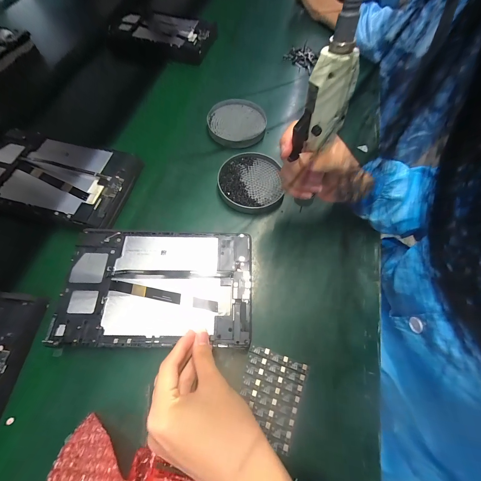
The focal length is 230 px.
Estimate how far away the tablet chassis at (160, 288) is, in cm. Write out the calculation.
Opposite edges: (60, 295), (251, 297)
Physical size ≈ 25.3 cm
Apparent size = √((251 − 60)² + (297 − 295)²) = 191 px
Depth = focal length × physical size ÷ apparent size = 230 × 25.3 ÷ 191 = 30.5 cm
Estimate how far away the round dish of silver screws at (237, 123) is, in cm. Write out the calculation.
Opposite edges: (206, 123), (266, 123)
Physical size ≈ 11.8 cm
Apparent size = 266 − 206 = 60 px
Depth = focal length × physical size ÷ apparent size = 230 × 11.8 ÷ 60 = 45.2 cm
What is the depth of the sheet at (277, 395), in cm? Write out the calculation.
Opposite edges: (301, 363), (279, 456)
Physical size ≈ 11.6 cm
Apparent size = √((301 − 279)² + (456 − 363)²) = 96 px
Depth = focal length × physical size ÷ apparent size = 230 × 11.6 ÷ 96 = 27.8 cm
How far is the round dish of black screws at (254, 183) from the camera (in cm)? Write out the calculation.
Opposite edges: (217, 183), (281, 183)
Physical size ≈ 11.1 cm
Apparent size = 281 − 217 = 64 px
Depth = focal length × physical size ÷ apparent size = 230 × 11.1 ÷ 64 = 39.9 cm
